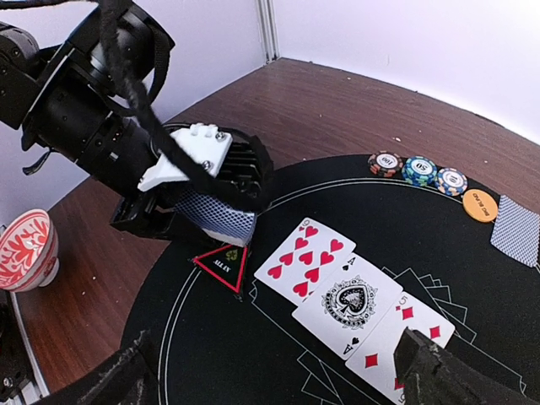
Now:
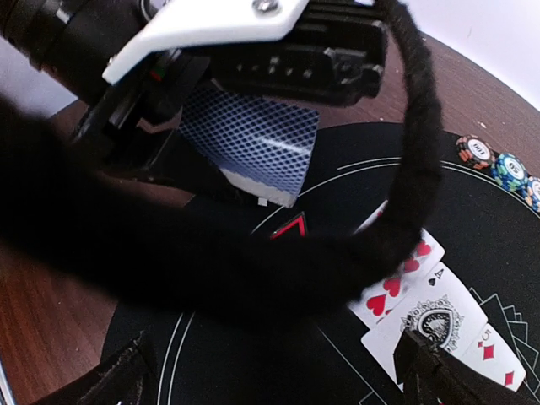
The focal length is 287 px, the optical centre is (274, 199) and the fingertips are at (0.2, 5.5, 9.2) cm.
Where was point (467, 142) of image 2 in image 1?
[376, 158]
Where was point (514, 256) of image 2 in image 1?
[427, 236]
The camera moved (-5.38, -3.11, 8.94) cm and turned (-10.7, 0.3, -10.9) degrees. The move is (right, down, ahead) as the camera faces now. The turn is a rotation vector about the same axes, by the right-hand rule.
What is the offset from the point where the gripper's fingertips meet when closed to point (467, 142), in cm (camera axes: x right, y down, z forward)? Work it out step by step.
Match in image 1: (376, 158)
Lens distortion: too large to triangulate
Depth ≈ 23.5 cm
Right of the camera ≈ 19.1 cm
Down from the camera ≈ -5.7 cm
From the fingertips = (right, down, depth) - fingertips = (19.1, -5.7, 23.5) - (0.2, 5.5, 9.2) = (18.9, -11.2, 14.3) cm
Would the fingertips close on that exact spot? no
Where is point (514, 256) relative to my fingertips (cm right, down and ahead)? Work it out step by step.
Match in image 1: (427, 236)
Lens distortion: too large to triangulate
Depth ≈ 18.1 cm
Right of the camera ≈ 20.4 cm
Down from the camera ≈ 4.9 cm
From the fingertips = (right, down, depth) - fingertips = (20.4, 4.9, 18.1) - (0.2, 5.5, 9.2) = (20.2, -0.6, 8.9) cm
Would the fingertips close on that exact spot? no
